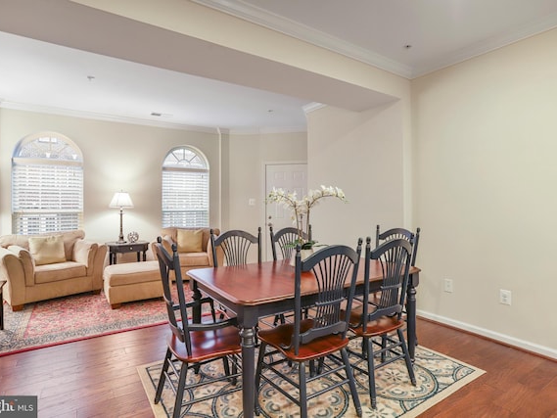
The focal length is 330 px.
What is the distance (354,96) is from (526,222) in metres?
1.94

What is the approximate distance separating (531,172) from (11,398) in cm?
411

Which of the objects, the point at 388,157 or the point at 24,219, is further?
the point at 24,219

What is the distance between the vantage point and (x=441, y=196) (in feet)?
11.0

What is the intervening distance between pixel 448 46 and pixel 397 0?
100 cm

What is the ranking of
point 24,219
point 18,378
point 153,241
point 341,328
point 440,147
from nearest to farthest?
point 341,328 < point 18,378 < point 440,147 < point 24,219 < point 153,241

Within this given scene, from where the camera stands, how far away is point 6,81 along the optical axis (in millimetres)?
3948

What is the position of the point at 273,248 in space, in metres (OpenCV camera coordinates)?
(-0.04, 0.35, 2.99)

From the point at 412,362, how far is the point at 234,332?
1.45 meters

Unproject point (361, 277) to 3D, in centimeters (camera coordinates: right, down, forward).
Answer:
(56, 46, 221)

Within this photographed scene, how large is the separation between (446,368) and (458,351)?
0.38 meters

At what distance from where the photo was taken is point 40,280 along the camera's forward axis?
398 centimetres

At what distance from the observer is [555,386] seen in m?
2.23

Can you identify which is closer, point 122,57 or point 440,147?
point 122,57

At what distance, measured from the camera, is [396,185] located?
3.57m

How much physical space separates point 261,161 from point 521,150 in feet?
14.6

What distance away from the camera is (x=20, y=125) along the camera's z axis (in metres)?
4.81

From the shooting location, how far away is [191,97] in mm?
4540

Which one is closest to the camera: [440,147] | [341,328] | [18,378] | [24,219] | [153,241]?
[341,328]

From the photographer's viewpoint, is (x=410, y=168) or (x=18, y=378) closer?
(x=18, y=378)

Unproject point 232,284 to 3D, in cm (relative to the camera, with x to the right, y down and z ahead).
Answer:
(-29, 47, 207)

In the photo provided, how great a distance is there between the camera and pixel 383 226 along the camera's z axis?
12.2ft

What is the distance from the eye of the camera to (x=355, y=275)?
1.89m
